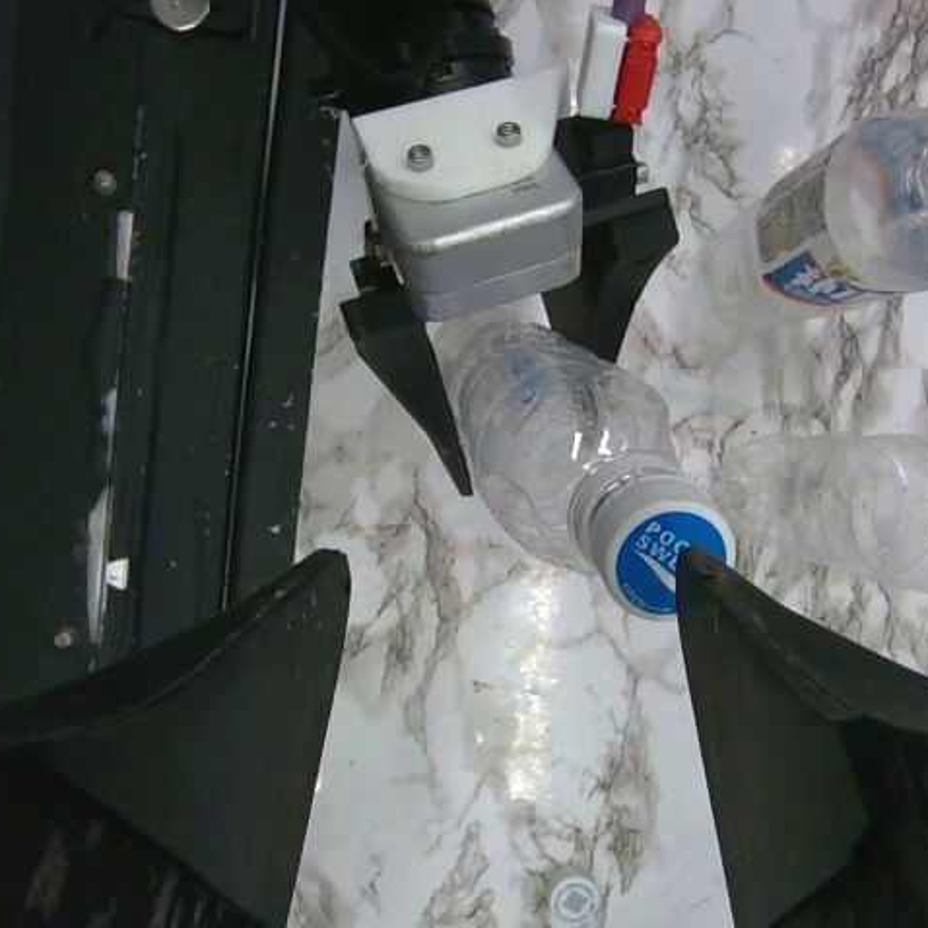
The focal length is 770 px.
* **side shift to align with the labelled bottle at x=892, y=210:** 13.7 centimeters to the right
